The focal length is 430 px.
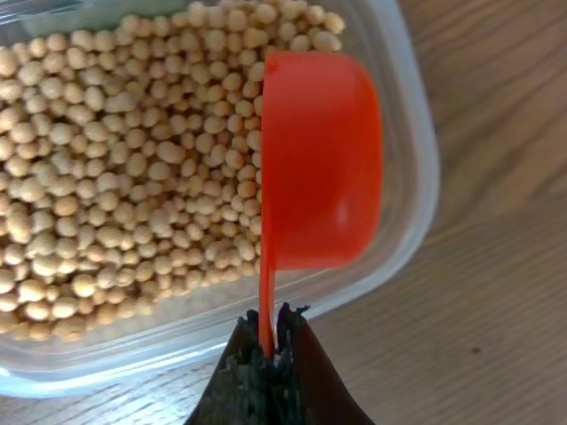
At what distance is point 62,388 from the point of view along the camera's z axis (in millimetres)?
116

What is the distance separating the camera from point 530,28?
231 mm

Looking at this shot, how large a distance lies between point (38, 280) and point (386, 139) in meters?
0.118

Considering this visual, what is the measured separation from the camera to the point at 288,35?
0.485 ft

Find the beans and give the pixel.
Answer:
(104,191)

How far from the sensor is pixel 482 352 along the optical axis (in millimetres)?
232

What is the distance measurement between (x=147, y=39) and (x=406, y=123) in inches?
3.48

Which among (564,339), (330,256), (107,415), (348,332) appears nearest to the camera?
(330,256)

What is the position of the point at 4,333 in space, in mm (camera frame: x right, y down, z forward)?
(-81, 35, 121)

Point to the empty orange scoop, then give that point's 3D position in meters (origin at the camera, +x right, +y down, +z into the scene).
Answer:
[318,165], at (0.008, -0.011, 0.101)

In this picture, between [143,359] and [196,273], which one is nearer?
[143,359]

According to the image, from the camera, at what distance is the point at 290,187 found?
0.100m

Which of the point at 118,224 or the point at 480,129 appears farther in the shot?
the point at 480,129

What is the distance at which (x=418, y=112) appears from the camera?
0.449 ft

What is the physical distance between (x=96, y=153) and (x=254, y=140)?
2.03 inches

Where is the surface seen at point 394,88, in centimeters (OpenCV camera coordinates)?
(3.5, -4.0, 13.9)

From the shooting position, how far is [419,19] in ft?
0.707

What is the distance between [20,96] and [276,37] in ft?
0.279

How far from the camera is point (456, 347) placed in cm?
22.8
